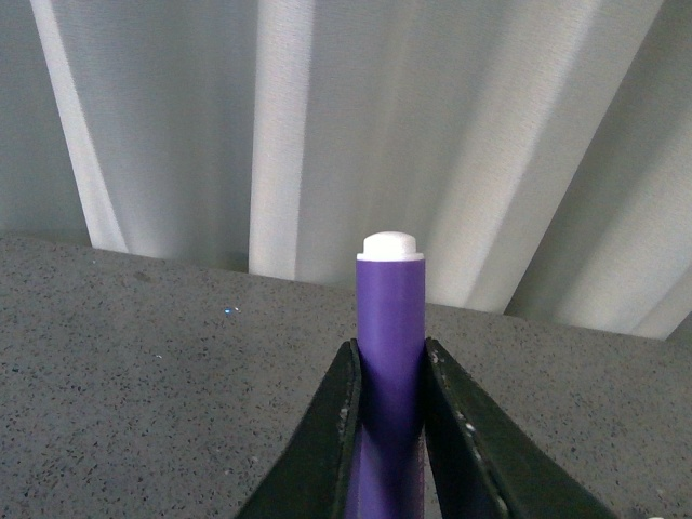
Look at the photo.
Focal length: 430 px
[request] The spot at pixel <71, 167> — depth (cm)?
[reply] 37.0 cm.
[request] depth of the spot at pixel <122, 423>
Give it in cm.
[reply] 24.8 cm.
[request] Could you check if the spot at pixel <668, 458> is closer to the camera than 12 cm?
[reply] Nope.
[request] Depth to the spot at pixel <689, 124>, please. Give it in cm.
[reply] 30.1 cm.
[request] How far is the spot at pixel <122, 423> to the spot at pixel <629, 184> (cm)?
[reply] 39.9 cm.
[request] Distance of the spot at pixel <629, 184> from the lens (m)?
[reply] 0.340 m.
